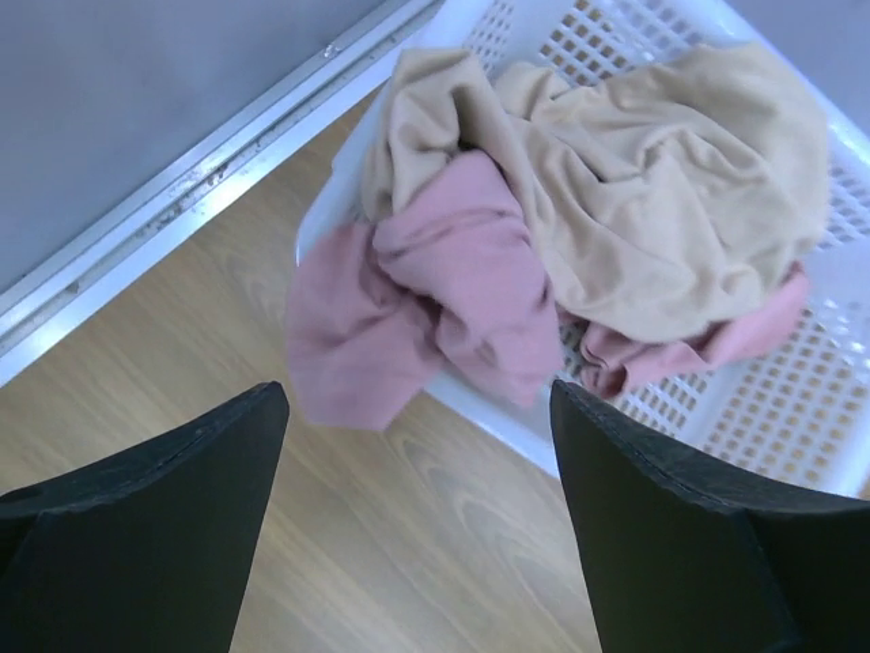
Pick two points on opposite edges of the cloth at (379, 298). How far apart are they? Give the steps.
Real span ≈ 11.6 cm
Opposite edges: (288, 315), (545, 270)
Span in the image = √((545 − 288)² + (315 − 270)²) = 261 px
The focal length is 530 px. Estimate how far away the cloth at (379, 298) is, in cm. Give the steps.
Distance = focal length × real span ÷ span in the image = 530 × 11.6 ÷ 261 = 23.6 cm
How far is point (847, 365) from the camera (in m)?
0.337
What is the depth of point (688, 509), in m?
0.071
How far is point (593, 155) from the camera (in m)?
0.302
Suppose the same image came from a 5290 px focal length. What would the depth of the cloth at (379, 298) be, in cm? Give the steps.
Distance = focal length × real span ÷ span in the image = 5290 × 11.6 ÷ 261 = 235.1 cm
